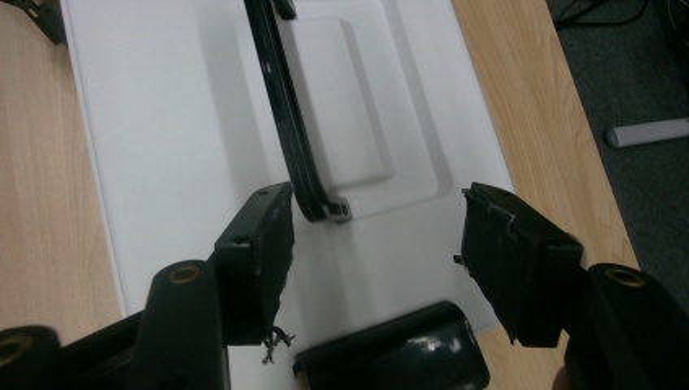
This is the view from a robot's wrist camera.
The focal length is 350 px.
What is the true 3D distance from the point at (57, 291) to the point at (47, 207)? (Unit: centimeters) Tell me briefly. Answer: About 5.9 cm, straight-line.
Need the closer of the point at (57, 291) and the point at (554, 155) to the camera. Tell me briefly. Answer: The point at (57, 291), it seems.
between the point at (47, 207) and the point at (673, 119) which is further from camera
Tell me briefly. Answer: Probably the point at (673, 119).
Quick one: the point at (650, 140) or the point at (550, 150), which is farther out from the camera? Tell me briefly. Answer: Looks like the point at (650, 140).
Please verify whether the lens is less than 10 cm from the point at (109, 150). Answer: no
